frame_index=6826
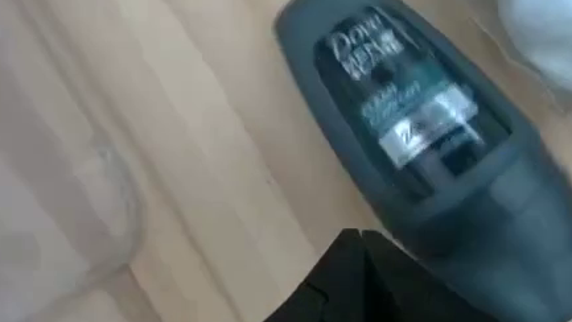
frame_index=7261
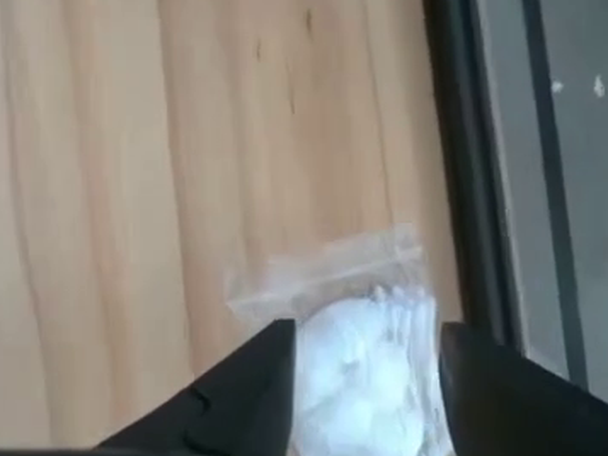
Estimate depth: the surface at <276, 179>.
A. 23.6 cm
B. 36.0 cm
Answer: A. 23.6 cm
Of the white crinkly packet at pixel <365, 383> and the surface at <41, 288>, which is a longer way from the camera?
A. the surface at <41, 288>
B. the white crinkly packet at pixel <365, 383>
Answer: B. the white crinkly packet at pixel <365, 383>
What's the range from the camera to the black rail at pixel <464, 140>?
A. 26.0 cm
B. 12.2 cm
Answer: A. 26.0 cm
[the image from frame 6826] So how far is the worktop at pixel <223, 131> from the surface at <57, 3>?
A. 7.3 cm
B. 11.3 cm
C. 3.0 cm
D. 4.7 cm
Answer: A. 7.3 cm
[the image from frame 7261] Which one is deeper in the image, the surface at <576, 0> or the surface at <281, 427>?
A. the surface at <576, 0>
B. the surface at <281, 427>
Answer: A. the surface at <576, 0>
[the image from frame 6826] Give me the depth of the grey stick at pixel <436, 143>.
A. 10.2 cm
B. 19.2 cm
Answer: A. 10.2 cm
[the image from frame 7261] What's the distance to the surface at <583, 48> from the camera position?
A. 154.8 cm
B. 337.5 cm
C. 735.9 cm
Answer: A. 154.8 cm
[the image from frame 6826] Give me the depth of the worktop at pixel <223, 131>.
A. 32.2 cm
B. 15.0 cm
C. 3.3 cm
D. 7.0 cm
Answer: B. 15.0 cm
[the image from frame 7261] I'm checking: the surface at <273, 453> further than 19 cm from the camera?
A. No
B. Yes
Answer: A. No
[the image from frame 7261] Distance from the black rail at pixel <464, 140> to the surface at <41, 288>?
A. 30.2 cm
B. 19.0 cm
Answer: B. 19.0 cm
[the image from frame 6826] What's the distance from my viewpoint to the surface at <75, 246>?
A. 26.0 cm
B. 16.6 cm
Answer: B. 16.6 cm
